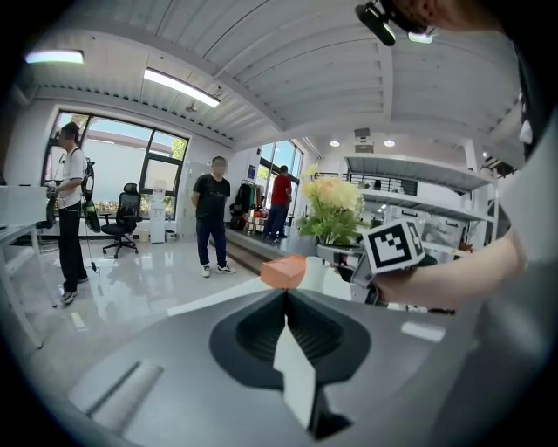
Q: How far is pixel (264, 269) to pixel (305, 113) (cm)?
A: around 268 centimetres
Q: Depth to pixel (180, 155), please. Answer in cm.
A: around 266 centimetres
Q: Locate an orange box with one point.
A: (284, 271)
